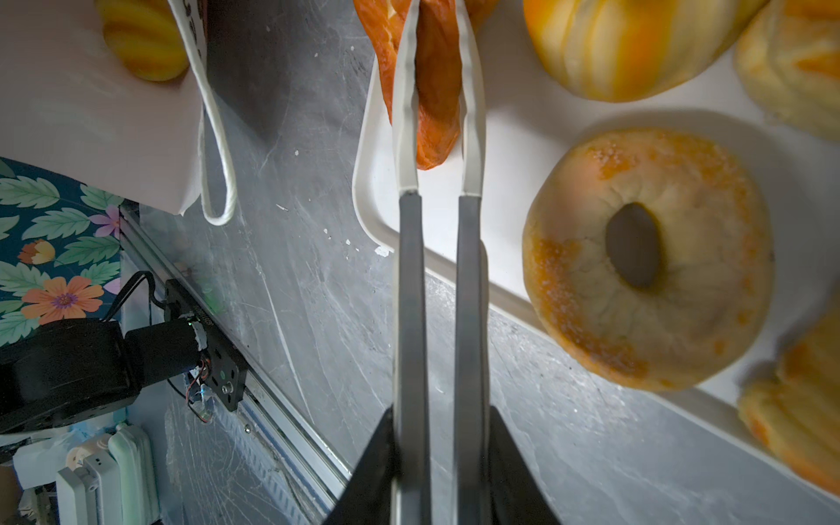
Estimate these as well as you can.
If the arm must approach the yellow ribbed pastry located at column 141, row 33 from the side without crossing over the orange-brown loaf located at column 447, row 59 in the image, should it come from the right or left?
left
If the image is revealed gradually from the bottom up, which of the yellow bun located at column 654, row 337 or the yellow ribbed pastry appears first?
the yellow bun
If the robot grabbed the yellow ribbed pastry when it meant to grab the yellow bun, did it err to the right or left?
left
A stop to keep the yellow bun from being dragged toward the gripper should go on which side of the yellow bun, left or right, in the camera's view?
left
